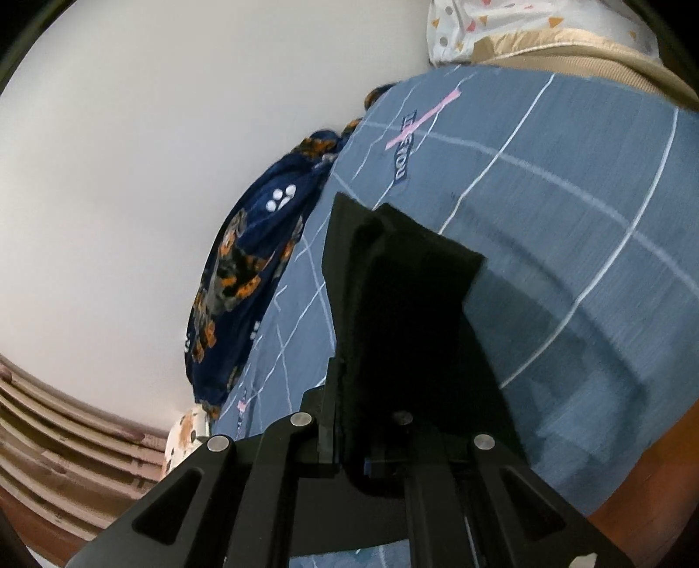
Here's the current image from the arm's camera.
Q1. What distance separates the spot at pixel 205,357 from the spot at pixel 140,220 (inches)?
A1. about 16.3 inches

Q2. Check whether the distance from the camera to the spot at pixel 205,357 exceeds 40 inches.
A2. no

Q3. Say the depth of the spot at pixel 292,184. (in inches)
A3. about 21.3 inches

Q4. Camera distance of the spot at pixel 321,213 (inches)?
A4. about 18.7 inches

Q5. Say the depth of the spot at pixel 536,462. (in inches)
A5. about 3.7 inches

